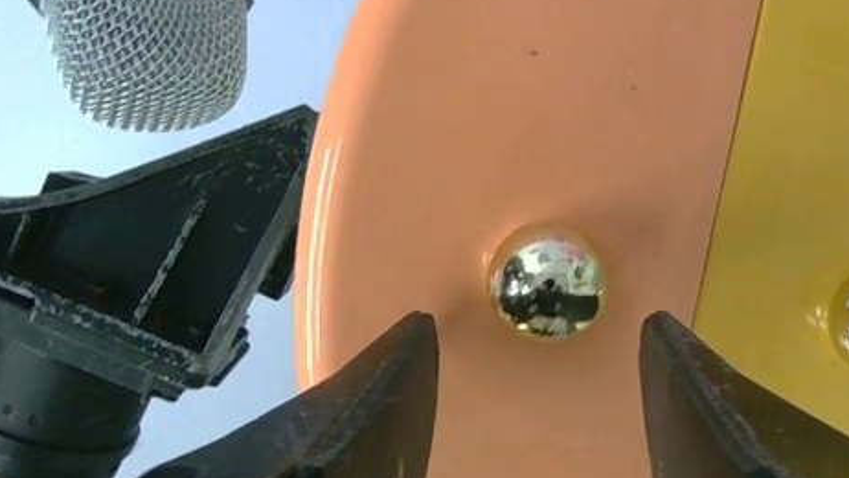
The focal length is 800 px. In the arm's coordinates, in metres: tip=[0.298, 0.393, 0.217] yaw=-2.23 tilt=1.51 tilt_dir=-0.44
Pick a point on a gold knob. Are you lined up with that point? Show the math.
Gold knob: pixel (548, 280)
Where the gripper would land if it went straight down: (797, 352)
Offset right in the image ≈ 0.009 m (as if seen from straight overhead; perspective puts the point's pixel left of the landing spot)
Offset up in the image ≈ 0.007 m
Image right, in the arm's axes = (cos(yaw), sin(yaw)) = (cos(-2.23), sin(-2.23)) = (-0.612, -0.790)
Image up, in the arm's axes = (-sin(yaw), cos(yaw)) = (0.790, -0.612)
Move = offset right * image right + offset up * image up = 0.009 * (-0.612, -0.790) + 0.007 * (0.790, -0.612) = (0.000, -0.011) m
Goal = tip + move = (0.298, 0.393) + (0.000, -0.011) = (0.298, 0.382) m
Length of the move = sqrt(0.000^2 + (-0.011)^2) = 0.011 m
Lined up (within 0.02 m)? 0.011 < 0.02, so yes
